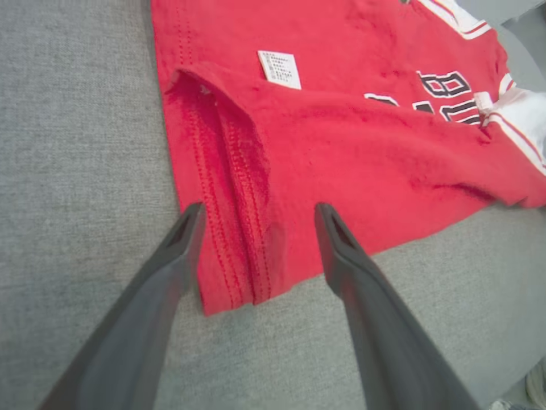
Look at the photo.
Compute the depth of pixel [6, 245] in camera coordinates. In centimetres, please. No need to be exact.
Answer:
9 cm
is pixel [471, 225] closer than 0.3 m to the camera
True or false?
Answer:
True
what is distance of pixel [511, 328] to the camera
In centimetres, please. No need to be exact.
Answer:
25 cm
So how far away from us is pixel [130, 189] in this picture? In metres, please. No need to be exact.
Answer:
0.12 m
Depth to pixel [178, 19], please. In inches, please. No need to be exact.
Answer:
5 in
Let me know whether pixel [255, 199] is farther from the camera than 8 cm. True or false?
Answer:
True
